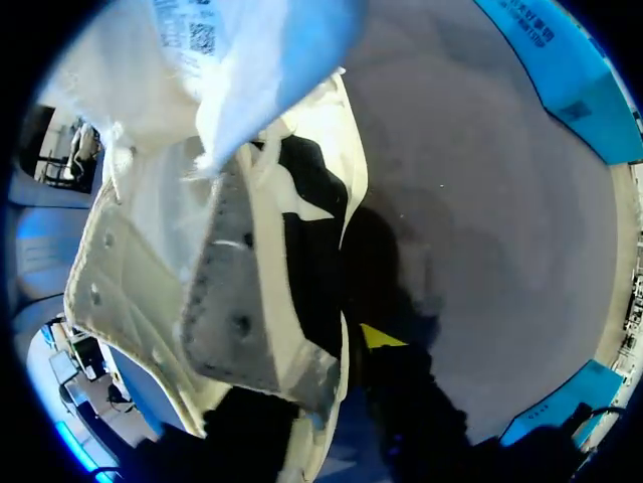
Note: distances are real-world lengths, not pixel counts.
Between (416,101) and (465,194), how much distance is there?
0.08 metres

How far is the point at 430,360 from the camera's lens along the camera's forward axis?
137 millimetres

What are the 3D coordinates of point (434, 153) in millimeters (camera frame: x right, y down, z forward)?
(71, -67, 129)

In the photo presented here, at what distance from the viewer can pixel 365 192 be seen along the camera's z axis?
132 millimetres

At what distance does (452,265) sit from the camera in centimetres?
13.2

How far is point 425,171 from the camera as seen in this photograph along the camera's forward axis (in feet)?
0.43

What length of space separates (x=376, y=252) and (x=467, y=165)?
0.10 meters

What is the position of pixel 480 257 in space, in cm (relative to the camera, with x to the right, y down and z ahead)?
(10.8, 0.7, 13.1)

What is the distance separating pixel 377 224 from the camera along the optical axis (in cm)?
13.4

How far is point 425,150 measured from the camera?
129 millimetres

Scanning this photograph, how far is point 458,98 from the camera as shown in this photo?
123mm

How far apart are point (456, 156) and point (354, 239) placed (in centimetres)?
10.0

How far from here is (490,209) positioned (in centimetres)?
12.8

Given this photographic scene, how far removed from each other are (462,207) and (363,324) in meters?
0.11

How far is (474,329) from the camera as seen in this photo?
0.439ft

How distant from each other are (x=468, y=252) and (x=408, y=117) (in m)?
0.11

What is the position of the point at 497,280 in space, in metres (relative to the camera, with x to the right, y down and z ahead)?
(0.129, 0.026, 0.131)

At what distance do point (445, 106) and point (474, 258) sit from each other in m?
0.12
